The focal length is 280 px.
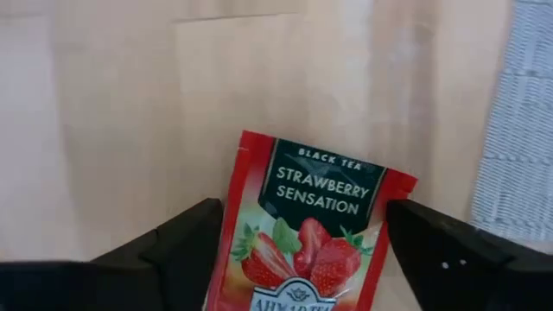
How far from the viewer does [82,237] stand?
0.370ft

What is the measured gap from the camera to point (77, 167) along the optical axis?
107mm

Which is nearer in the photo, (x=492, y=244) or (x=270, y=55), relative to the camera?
(x=492, y=244)

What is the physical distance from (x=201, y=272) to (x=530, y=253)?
0.083 metres

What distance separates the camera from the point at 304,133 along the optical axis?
10.8 cm

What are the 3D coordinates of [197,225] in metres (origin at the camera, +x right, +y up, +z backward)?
(-0.023, -0.019, -0.078)

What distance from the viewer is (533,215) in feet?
0.379

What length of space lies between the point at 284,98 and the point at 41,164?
97mm

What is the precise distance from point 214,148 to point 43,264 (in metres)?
0.075

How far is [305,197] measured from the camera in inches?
4.00

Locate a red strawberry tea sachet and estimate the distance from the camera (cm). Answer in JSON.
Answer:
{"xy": [312, 233], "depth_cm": 10.3}

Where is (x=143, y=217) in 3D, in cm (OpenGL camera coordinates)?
(-5.5, -2.4, -11.2)

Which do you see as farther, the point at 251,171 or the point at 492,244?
the point at 251,171

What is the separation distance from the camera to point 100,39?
9.9cm

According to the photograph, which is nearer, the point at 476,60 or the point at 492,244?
the point at 492,244

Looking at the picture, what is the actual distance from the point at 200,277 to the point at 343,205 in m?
0.055

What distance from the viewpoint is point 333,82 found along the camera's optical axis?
0.104m

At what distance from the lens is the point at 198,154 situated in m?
0.108
